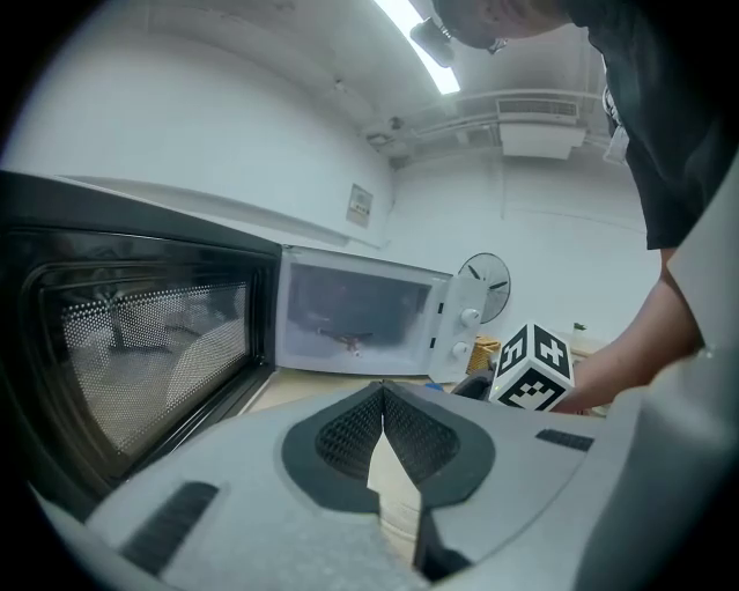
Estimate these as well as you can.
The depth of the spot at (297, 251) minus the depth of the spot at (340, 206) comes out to -1.87 m.
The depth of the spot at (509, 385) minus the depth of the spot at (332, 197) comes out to -1.91 m.
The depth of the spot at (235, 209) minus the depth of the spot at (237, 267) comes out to 1.17 m.
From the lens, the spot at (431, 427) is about 0.06 m away.
